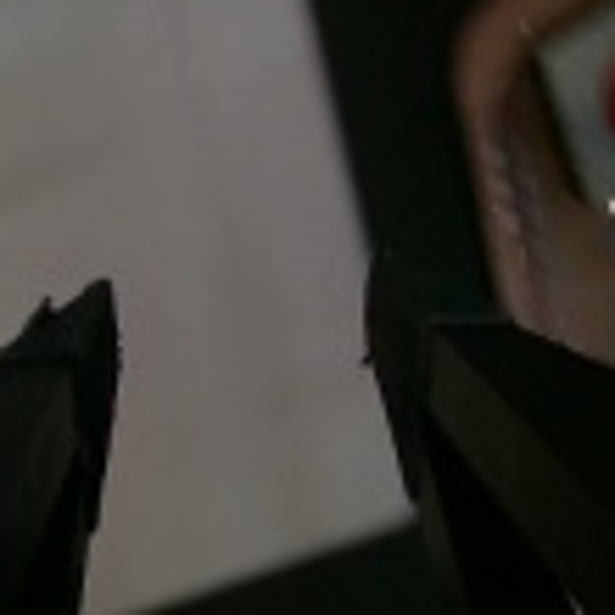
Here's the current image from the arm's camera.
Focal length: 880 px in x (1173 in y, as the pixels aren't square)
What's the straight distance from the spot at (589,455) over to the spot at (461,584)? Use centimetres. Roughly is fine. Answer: 3
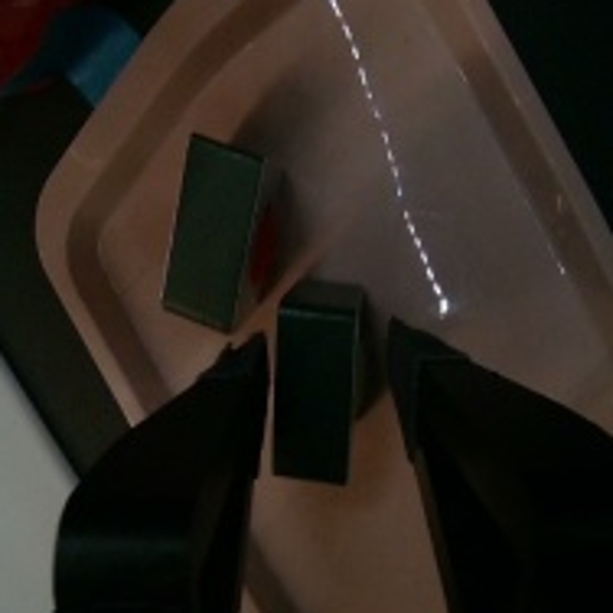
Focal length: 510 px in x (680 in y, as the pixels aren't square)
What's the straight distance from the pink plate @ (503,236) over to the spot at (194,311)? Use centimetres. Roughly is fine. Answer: 10
